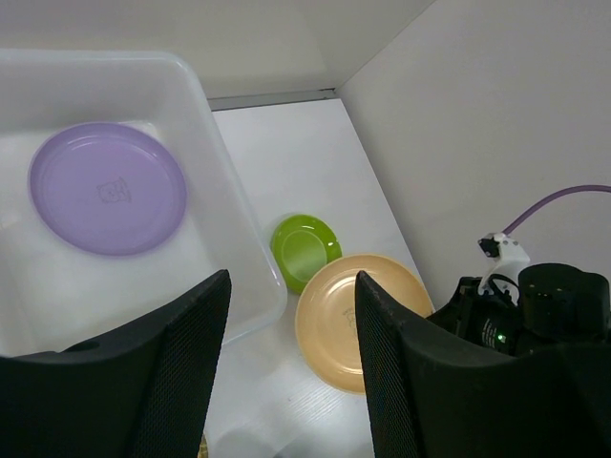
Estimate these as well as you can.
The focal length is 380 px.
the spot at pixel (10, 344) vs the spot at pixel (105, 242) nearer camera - the spot at pixel (10, 344)
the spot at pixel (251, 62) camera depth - 0.625 m
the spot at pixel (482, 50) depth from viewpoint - 0.650 m
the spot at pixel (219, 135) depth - 0.518 m
